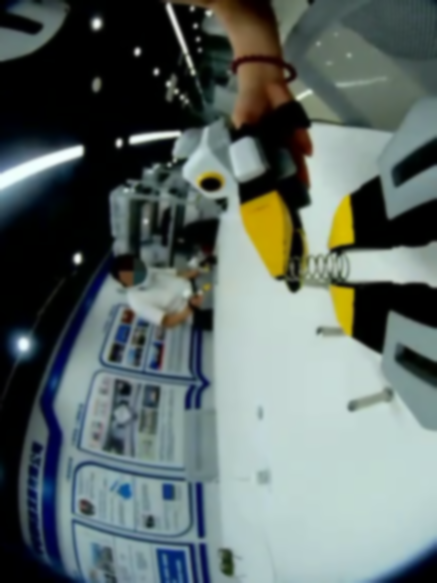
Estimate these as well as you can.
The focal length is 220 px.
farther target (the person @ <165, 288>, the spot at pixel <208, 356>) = The spot at pixel <208, 356>
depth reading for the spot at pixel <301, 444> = 0.3 m
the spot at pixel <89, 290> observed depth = 2.9 m
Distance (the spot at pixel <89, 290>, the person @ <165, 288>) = 1.9 m
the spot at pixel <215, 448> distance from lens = 0.9 m
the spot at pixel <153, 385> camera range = 2.1 m
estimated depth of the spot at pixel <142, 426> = 1.8 m
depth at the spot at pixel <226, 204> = 1.5 m
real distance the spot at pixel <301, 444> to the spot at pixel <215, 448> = 0.8 m
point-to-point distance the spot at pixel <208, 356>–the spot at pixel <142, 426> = 1.2 m
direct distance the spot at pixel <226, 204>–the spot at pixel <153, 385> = 1.9 m
